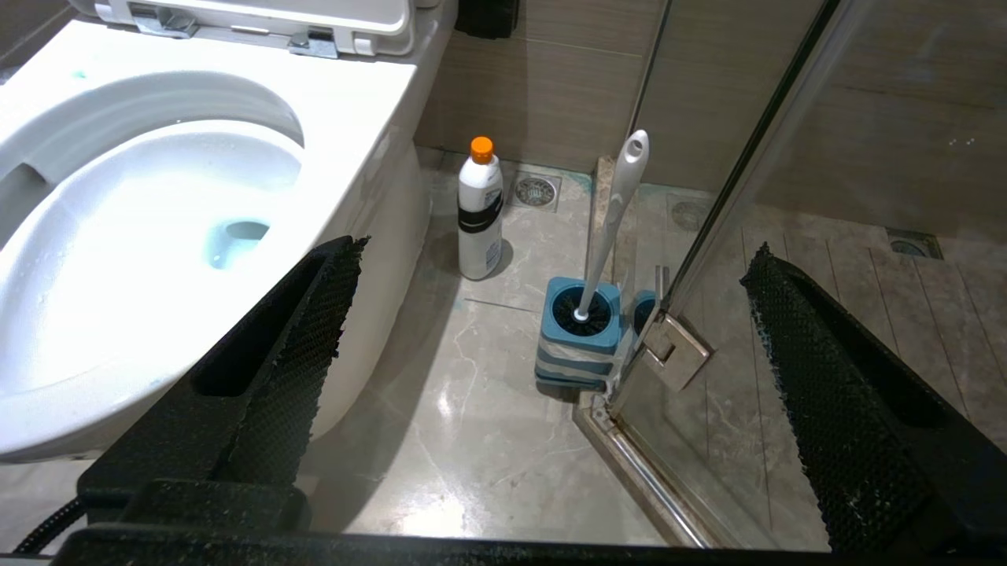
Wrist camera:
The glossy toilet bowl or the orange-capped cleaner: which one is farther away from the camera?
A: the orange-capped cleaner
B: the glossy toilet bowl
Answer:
A
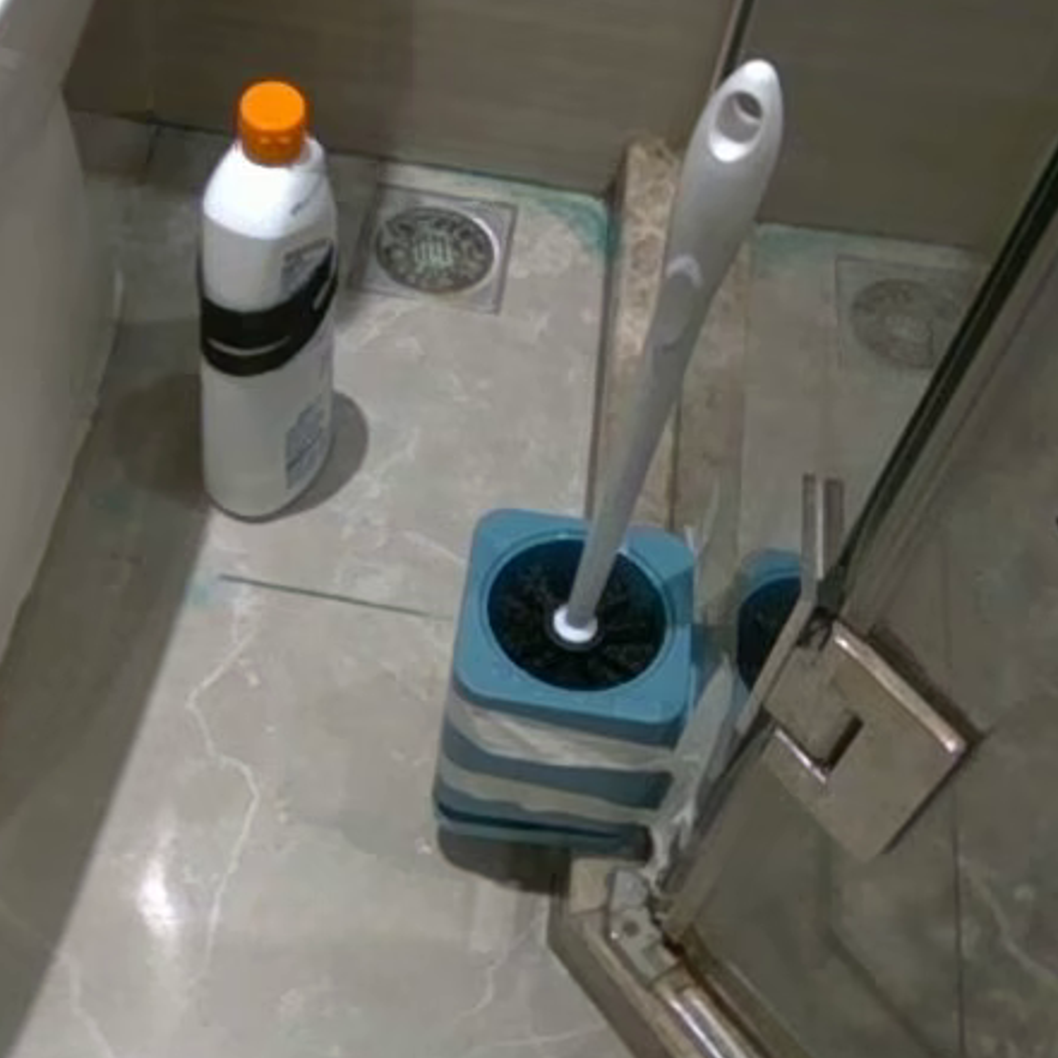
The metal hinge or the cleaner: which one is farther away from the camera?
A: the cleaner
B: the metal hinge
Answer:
A
